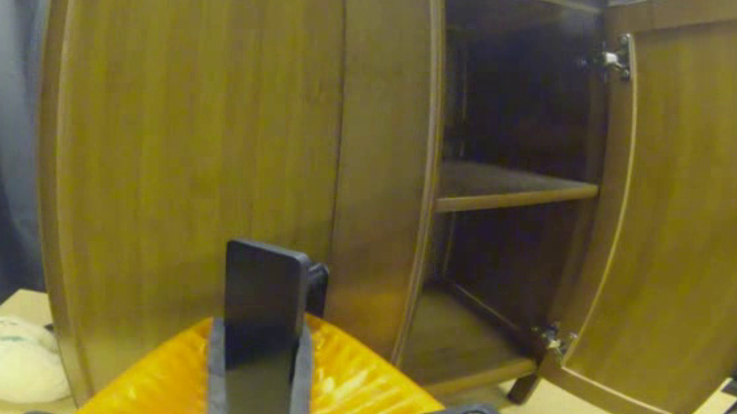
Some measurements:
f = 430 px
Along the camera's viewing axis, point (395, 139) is 11 centimetres out.
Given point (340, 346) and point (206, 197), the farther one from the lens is point (206, 197).
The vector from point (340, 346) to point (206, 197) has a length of 7 centimetres.
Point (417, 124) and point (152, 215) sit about 11 centimetres from each other.
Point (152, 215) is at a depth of 15 centimetres.
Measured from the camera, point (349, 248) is 13 centimetres away.
